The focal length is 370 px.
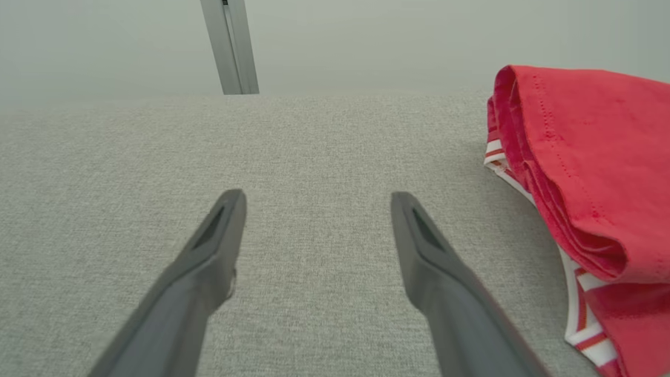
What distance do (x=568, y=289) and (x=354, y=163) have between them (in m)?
0.16

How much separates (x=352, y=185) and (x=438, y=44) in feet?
1.71

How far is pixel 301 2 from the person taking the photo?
635mm

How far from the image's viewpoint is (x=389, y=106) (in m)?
0.38

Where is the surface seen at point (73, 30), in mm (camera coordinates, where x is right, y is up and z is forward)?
(-503, 305, 643)

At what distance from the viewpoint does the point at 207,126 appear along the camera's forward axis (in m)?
0.35

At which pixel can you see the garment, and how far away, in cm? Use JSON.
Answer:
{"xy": [646, 201], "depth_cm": 18.8}

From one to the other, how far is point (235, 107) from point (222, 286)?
1.111 feet

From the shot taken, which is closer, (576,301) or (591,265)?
(591,265)

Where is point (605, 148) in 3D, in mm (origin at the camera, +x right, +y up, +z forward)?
(150, 23, 213)

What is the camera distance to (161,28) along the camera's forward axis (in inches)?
25.61

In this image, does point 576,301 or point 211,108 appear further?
point 211,108

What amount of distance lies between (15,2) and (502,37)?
2.982 ft

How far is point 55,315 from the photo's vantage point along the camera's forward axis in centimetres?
19.6

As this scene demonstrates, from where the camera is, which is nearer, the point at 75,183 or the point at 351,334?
the point at 351,334

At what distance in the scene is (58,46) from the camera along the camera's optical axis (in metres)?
0.66

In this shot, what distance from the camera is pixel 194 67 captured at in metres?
0.70

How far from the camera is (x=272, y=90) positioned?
2.415 feet
